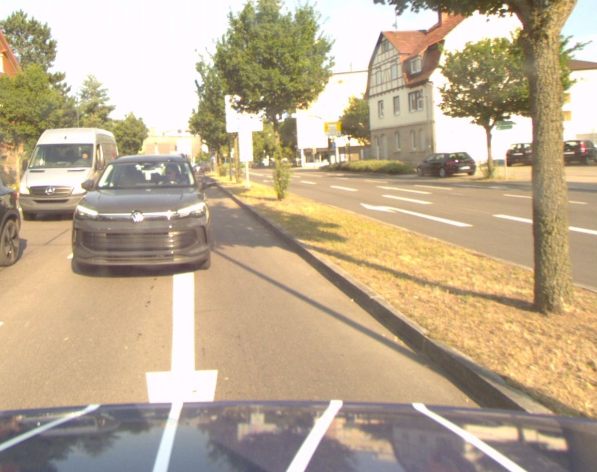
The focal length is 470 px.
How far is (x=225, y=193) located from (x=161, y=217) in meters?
15.2

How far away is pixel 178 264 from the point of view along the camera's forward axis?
5.57m

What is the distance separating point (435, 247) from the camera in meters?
8.94

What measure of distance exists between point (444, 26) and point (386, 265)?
10.8 feet

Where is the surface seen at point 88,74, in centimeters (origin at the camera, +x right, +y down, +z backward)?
(-2330, -1777, -4686)

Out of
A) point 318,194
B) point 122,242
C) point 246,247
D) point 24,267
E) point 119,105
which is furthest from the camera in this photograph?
point 119,105

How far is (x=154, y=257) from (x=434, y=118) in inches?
1337

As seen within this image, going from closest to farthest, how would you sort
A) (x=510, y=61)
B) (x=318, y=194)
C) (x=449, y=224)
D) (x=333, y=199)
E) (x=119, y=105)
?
(x=449, y=224) → (x=333, y=199) → (x=318, y=194) → (x=510, y=61) → (x=119, y=105)

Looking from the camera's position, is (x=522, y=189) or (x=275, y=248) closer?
(x=275, y=248)

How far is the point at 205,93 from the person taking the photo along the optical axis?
25807 mm

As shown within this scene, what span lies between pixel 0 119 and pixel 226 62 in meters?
15.9

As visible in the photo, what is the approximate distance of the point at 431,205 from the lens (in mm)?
15874

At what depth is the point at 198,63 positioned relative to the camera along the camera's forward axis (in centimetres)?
2392

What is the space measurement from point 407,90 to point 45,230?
34314mm

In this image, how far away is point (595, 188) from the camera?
20.6m

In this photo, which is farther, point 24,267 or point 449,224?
point 449,224

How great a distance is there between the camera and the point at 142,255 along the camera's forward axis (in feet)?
17.7

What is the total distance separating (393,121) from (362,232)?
34772 mm

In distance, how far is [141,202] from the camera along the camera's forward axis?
589 cm

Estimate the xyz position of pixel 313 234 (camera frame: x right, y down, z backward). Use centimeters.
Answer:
(17, -5, -941)

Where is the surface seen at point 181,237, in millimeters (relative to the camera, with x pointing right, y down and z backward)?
(-1437, 30, -5558)

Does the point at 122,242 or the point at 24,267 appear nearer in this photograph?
the point at 122,242

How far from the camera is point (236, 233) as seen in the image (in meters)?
10.4
